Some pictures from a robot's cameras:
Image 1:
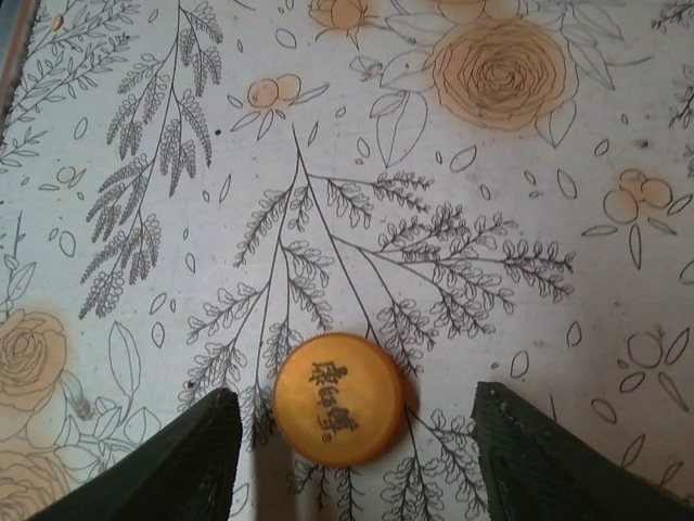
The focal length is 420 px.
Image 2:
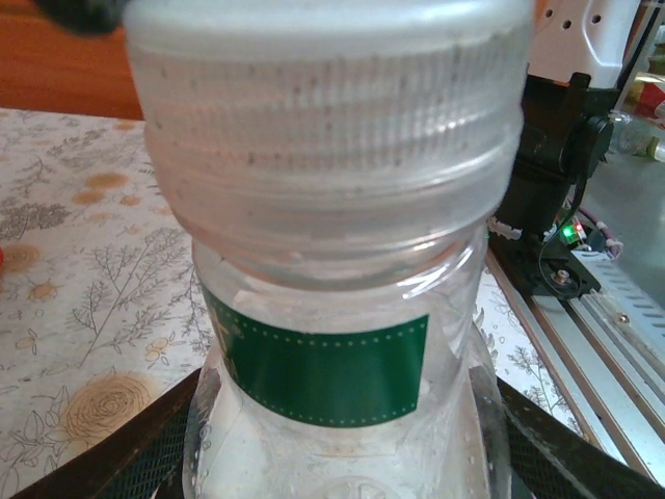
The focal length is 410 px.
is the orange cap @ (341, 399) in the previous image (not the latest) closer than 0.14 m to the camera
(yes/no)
yes

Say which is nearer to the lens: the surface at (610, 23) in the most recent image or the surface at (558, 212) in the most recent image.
the surface at (610, 23) in the most recent image

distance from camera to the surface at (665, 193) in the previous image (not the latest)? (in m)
roughly 0.108 m

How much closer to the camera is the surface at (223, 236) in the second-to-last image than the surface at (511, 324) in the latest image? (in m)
0.180 m

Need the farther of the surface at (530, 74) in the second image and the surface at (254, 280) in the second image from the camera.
the surface at (530, 74) in the second image

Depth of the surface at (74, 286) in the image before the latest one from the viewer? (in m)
roughly 0.121 m

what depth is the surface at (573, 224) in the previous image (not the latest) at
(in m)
roughly 0.109 m

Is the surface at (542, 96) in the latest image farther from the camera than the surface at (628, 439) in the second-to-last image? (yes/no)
yes

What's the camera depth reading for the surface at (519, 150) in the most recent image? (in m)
roughly 0.338 m

